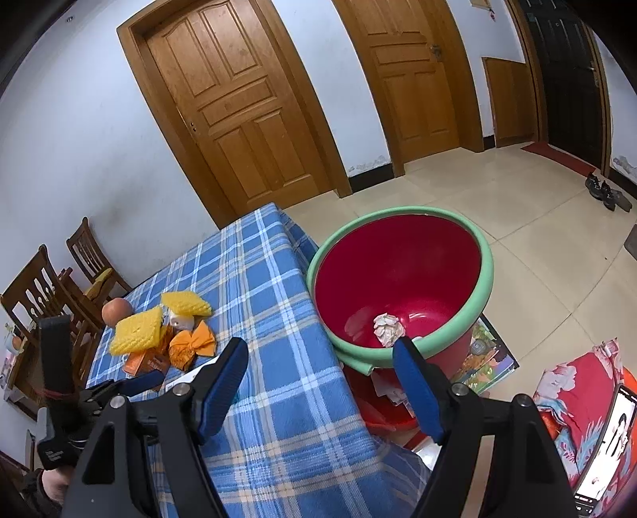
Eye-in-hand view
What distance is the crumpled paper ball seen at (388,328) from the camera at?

0.46 metres

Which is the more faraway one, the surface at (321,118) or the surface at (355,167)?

The surface at (355,167)

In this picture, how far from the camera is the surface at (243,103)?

1.32 metres

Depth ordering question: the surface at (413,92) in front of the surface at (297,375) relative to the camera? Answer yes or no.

No

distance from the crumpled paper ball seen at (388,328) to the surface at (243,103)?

1.69 metres

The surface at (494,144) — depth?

1.57 metres

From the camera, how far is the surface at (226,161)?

1.56 metres

